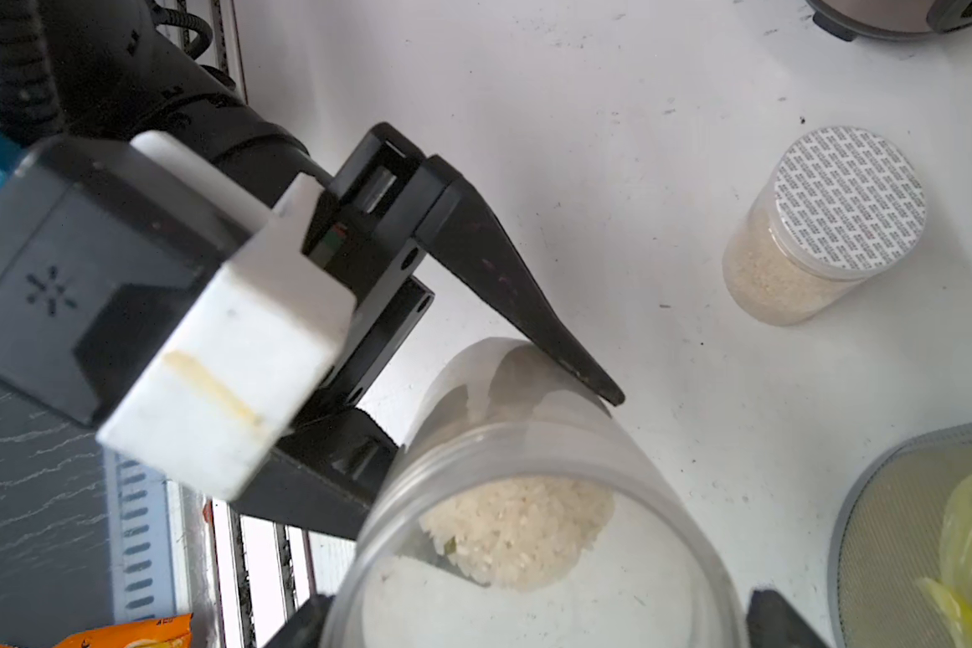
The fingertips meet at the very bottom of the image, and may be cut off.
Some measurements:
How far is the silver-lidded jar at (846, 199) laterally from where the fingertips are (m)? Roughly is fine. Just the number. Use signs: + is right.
0.17

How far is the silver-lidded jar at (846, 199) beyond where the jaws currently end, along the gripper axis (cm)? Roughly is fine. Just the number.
25

